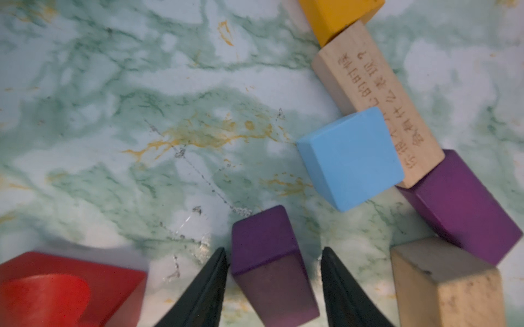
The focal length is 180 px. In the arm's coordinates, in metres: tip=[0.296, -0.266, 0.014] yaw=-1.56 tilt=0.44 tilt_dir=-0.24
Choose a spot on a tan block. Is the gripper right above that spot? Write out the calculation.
Tan block: at (442, 283)
Going straight down, the gripper lands at: (271, 256)
Offset right in the picture: about 0.070 m
Offset up in the picture: about -0.002 m
Picture right, in the arm's axes = (cos(yaw), sin(yaw)) = (cos(-1.56), sin(-1.56)) = (0.011, -1.000)
Picture up, in the arm's axes = (-sin(yaw), cos(yaw)) = (1.000, 0.011)
Move = offset right * picture right + offset up * picture up = 0.070 * (0.011, -1.000) + (-0.002) * (1.000, 0.011) = (-0.001, -0.070) m
New position = tip + move = (0.296, -0.266) + (-0.001, -0.070) = (0.295, -0.336) m
Distance to move = sqrt((-0.001)^2 + (-0.070)^2) = 0.070 m
Lined up (within 0.02 m)? 0.070 >= 0.02, so no
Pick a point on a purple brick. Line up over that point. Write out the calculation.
Purple brick: at (264, 240)
Going straight down, the gripper lands at: (271, 256)
Offset right in the picture: about -0.004 m
Offset up in the picture: about 0.013 m
Picture right, in the arm's axes = (cos(yaw), sin(yaw)) = (cos(-1.56), sin(-1.56)) = (0.011, -1.000)
Picture up, in the arm's axes = (-sin(yaw), cos(yaw)) = (1.000, 0.011)
Move = offset right * picture right + offset up * picture up = -0.004 * (0.011, -1.000) + 0.013 * (1.000, 0.011) = (0.013, 0.004) m
New position = tip + move = (0.296, -0.266) + (0.013, 0.004) = (0.309, -0.262) m
Distance to move = sqrt(0.013^2 + 0.004^2) = 0.014 m
Lined up before the move (within 0.02 m)? 0.014 < 0.02, so yes
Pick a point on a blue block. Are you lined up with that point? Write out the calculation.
Blue block: at (351, 158)
Going straight down, the gripper lands at: (271, 256)
Offset right in the picture: about 0.034 m
Offset up in the picture: about 0.049 m
Picture right, in the arm's axes = (cos(yaw), sin(yaw)) = (cos(-1.56), sin(-1.56)) = (0.011, -1.000)
Picture up, in the arm's axes = (-sin(yaw), cos(yaw)) = (1.000, 0.011)
Move = offset right * picture right + offset up * picture up = 0.034 * (0.011, -1.000) + 0.049 * (1.000, 0.011) = (0.049, -0.033) m
New position = tip + move = (0.296, -0.266) + (0.049, -0.033) = (0.345, -0.299) m
Distance to move = sqrt(0.049^2 + (-0.033)^2) = 0.059 m
Lined up (within 0.02 m)? 0.059 >= 0.02, so no
